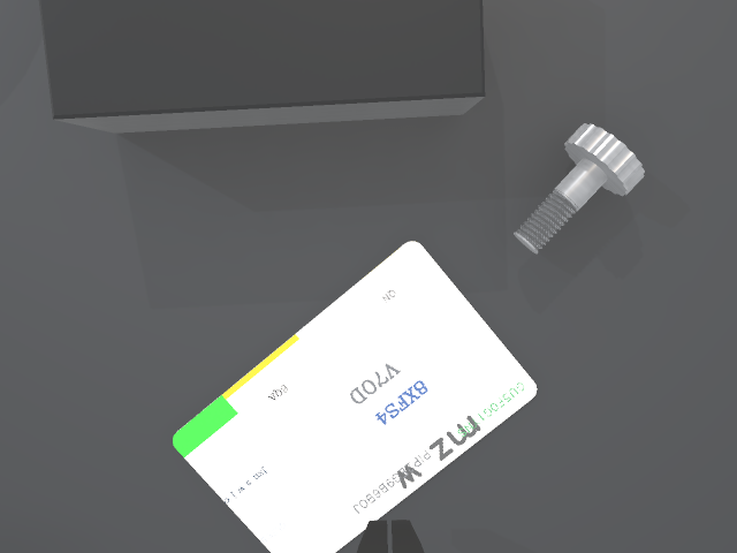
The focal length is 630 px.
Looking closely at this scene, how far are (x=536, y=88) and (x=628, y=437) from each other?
0.315 feet

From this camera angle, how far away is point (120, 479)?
0.567 feet

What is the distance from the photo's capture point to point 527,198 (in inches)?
6.38

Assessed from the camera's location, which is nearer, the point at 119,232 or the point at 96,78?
the point at 96,78

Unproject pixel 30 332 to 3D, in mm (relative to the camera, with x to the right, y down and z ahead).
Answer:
(-89, 15, 167)

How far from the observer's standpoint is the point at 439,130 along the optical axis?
0.16 m

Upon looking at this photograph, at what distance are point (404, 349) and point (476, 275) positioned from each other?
0.03m

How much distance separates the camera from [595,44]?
0.16 metres

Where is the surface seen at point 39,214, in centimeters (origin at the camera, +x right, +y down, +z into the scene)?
(-8.5, -1.6, 16.3)

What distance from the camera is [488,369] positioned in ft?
0.55

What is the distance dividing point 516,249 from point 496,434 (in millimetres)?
51

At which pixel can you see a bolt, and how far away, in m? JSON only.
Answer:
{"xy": [583, 182], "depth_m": 0.148}

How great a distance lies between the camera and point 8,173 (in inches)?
6.36

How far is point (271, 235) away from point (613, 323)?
0.09m

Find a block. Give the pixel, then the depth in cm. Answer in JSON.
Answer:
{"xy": [259, 61], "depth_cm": 12.6}

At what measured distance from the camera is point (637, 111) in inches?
6.26

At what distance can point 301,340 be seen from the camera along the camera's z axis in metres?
0.17

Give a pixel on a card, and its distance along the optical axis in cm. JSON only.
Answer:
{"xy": [356, 408], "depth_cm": 16.9}
